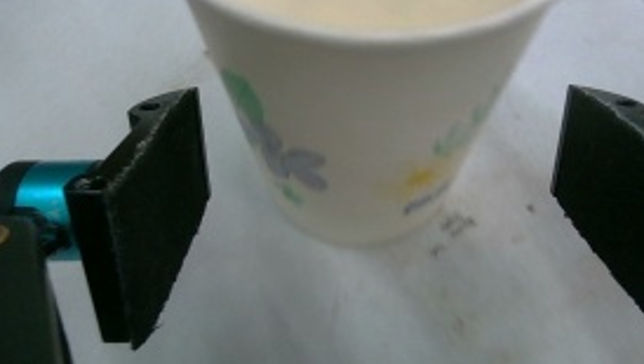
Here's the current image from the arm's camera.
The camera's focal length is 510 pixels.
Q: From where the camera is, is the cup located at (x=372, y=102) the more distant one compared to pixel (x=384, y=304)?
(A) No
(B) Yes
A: A
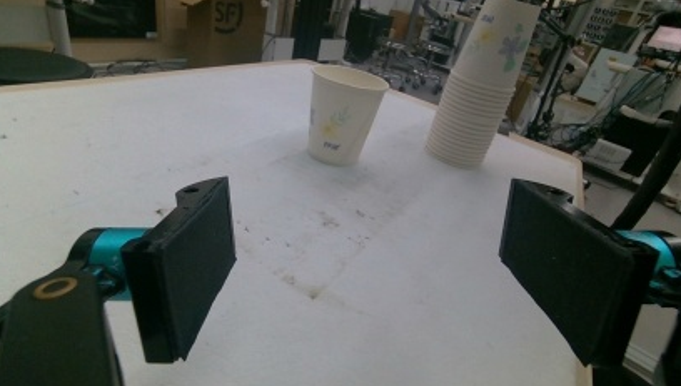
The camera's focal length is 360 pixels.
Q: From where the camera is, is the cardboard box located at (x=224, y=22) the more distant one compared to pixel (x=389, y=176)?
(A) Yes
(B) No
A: A
